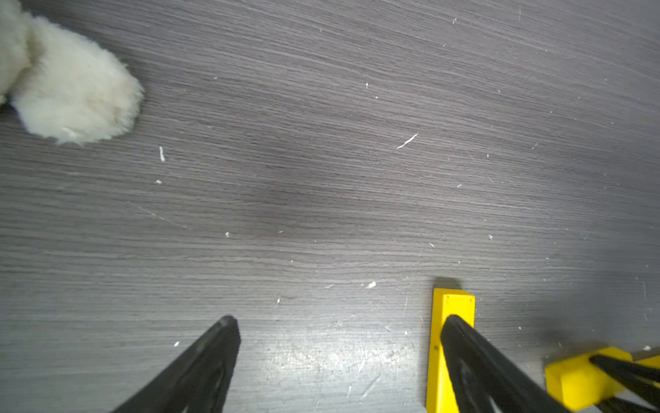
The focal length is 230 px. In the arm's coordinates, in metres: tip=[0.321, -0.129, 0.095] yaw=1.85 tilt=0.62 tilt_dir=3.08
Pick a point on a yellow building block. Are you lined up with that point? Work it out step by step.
Yellow building block: at (452, 302)
Where the gripper would land if it went straight down: (309, 284)
Offset right in the image: about 0.111 m
Offset up in the image: about -0.015 m
Image right, in the arm's axes = (cos(yaw), sin(yaw)) = (cos(1.85), sin(1.85)) = (-0.276, 0.961)
Image up, in the arm's axes = (-sin(yaw), cos(yaw)) = (-0.961, -0.276)
Move = offset right * image right + offset up * image up = 0.111 * (-0.276, 0.961) + (-0.015) * (-0.961, -0.276) = (-0.016, 0.111) m
Target = tip + move = (0.321, -0.129) + (-0.016, 0.111) = (0.305, -0.018) m
Distance to move = sqrt((-0.016)^2 + 0.111^2) = 0.112 m
Lined up (within 0.02 m)? 0.112 >= 0.02, so no
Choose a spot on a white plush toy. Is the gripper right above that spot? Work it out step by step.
White plush toy: at (72, 89)
Where the gripper would land if it went straight down: (309, 284)
Offset right in the image: about -0.138 m
Offset up in the image: about 0.112 m
Image right, in the arm's axes = (cos(yaw), sin(yaw)) = (cos(1.85), sin(1.85)) = (-0.276, 0.961)
Image up, in the arm's axes = (-sin(yaw), cos(yaw)) = (-0.961, -0.276)
Move = offset right * image right + offset up * image up = -0.138 * (-0.276, 0.961) + 0.112 * (-0.961, -0.276) = (-0.070, -0.164) m
Target = tip + move = (0.321, -0.129) + (-0.070, -0.164) = (0.251, -0.293) m
Distance to move = sqrt((-0.070)^2 + (-0.164)^2) = 0.178 m
Lined up (within 0.02 m)? 0.178 >= 0.02, so no
